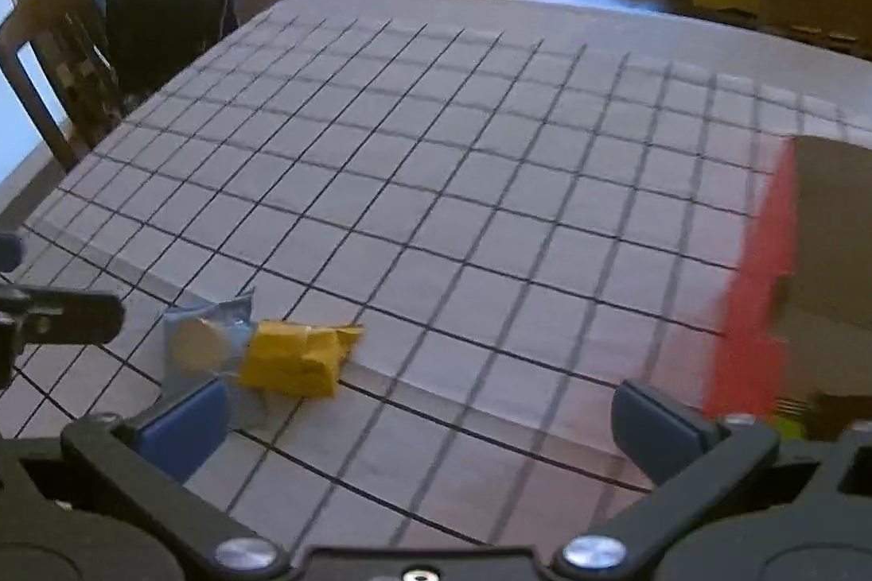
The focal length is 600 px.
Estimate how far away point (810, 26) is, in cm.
56.5
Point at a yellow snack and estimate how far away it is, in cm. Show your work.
Pixel: (291, 358)
Edges: (297, 395), (302, 325)
Apparent span = √((302 − 297)² + (395 − 325)²) = 70 px
Real span ≈ 3.5 cm
Depth = focal length × real span ÷ apparent span = 600 × 3.5 ÷ 70 = 30.0 cm
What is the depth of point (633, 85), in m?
0.43
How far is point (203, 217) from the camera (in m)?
0.39
